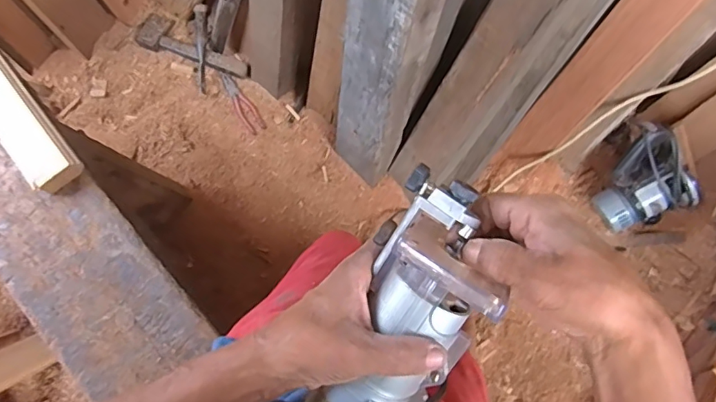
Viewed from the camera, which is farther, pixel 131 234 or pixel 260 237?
pixel 260 237

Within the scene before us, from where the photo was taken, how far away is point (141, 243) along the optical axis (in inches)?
27.82

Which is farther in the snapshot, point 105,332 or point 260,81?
point 260,81

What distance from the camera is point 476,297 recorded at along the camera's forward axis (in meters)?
0.323

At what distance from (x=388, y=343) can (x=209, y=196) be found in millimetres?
1064

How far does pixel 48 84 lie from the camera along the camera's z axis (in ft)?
4.435

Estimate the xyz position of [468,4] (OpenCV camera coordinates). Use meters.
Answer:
(0.217, -0.387, 1.001)

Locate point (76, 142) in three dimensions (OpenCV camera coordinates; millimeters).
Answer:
(-474, -98, 857)

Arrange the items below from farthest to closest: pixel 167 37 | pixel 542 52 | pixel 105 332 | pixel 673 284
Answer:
pixel 167 37 → pixel 673 284 → pixel 542 52 → pixel 105 332

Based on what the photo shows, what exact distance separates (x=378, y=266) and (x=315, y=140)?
1.029 metres

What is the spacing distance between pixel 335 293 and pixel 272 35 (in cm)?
98.9

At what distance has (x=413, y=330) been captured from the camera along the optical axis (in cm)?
34.7

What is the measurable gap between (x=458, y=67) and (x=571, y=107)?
0.304 m

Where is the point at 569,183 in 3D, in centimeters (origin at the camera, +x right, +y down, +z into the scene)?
(54.9, -4.4, 132.4)

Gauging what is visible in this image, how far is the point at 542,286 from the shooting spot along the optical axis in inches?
11.81

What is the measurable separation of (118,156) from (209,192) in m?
0.324

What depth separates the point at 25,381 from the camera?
97.9cm

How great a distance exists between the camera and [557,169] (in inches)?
50.43

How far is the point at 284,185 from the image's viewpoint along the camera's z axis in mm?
1361

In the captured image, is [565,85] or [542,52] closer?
[542,52]

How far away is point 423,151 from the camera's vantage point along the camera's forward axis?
46.59 inches

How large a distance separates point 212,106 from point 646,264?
1.204m

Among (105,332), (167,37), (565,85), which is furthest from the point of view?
(167,37)
